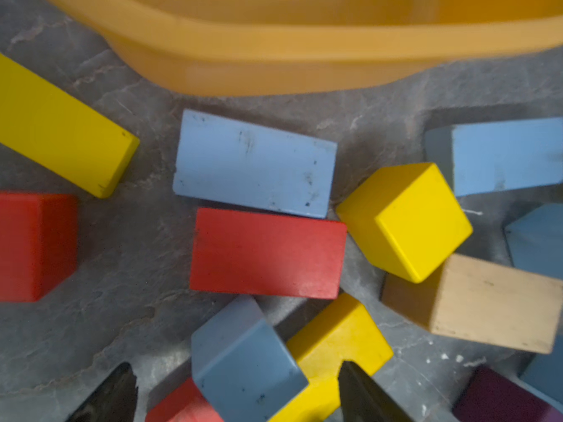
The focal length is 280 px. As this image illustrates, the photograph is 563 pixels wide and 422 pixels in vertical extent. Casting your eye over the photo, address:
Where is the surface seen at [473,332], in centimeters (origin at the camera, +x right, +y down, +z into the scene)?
(7.2, 4.4, 12.3)

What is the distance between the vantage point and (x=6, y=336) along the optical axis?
0.303 ft

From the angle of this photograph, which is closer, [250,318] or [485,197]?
[250,318]

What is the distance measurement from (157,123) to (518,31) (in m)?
0.105

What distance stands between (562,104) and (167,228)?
0.206 m

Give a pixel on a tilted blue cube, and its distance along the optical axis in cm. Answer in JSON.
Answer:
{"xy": [241, 367], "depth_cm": 9.4}

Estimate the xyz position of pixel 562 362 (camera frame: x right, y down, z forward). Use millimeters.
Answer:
(139, 71, 168)

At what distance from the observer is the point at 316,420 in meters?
0.122

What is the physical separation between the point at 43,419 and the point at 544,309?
0.671ft

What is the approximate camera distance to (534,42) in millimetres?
71

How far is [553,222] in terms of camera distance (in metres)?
0.152

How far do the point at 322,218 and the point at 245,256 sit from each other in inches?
1.33

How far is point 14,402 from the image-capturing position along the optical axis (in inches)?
3.73

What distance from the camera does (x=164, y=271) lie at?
110 mm

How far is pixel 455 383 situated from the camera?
16.3cm

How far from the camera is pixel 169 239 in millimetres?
110

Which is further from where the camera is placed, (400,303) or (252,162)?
(400,303)

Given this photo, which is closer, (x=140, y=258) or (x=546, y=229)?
(x=140, y=258)
